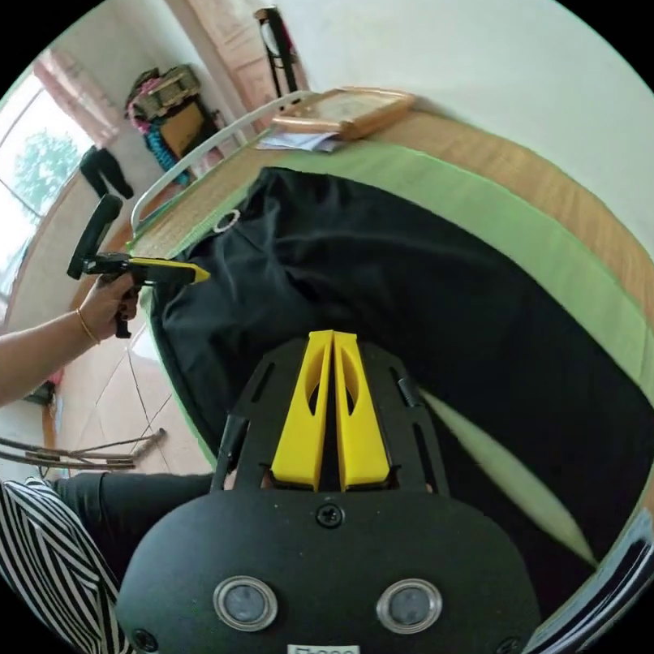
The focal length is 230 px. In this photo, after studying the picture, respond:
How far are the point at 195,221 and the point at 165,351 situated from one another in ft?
1.407

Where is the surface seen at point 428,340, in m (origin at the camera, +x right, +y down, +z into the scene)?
(0.149, 0.018, 0.315)

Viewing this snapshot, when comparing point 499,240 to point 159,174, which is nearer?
point 499,240

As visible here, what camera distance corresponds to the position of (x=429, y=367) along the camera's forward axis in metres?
0.303

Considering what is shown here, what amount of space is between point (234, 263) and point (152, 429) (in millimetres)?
1361

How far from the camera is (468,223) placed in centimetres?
37.9

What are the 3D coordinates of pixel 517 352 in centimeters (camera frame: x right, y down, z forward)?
(29.1, 3.5, 27.5)

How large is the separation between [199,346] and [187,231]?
42.9cm

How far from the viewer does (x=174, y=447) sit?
1.017 meters

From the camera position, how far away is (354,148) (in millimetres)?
558

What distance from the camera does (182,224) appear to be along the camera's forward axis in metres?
0.628

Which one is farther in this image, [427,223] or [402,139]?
[402,139]

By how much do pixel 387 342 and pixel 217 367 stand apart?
284 mm

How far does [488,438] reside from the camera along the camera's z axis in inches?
9.73

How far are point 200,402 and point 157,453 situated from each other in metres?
1.228

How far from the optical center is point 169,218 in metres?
0.675

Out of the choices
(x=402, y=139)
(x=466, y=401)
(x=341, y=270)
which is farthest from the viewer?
(x=402, y=139)

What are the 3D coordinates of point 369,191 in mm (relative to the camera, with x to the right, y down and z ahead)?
(92, -301, 453)

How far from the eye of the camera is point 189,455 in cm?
97.7

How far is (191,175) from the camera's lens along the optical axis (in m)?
1.928

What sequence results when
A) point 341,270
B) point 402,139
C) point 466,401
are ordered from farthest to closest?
point 402,139 → point 341,270 → point 466,401

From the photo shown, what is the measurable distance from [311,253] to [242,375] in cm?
24.0

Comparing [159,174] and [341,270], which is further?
[159,174]
